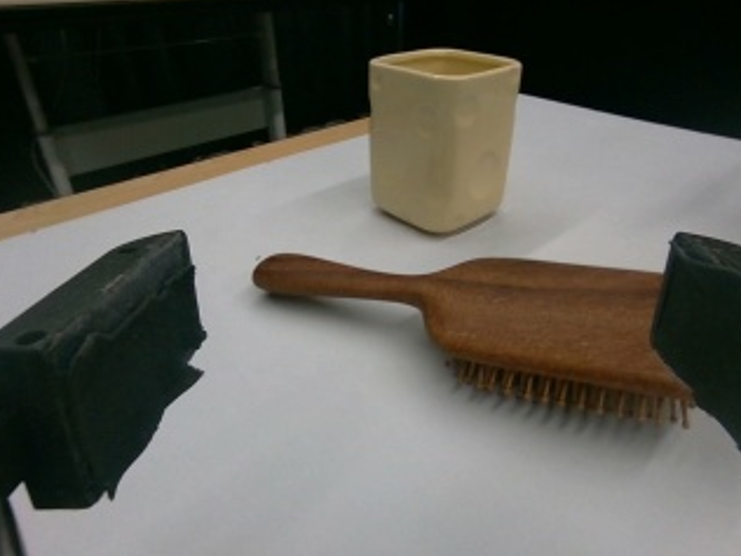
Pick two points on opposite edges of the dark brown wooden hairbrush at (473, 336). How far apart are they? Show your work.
Real span ≈ 6.5 cm
Edge pixels: (467, 384), (484, 258)
Apparent span = √((484 − 467)² + (384 − 258)²) = 127 px
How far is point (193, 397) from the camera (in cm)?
23.5
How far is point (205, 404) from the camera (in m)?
0.232
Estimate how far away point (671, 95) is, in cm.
68.5
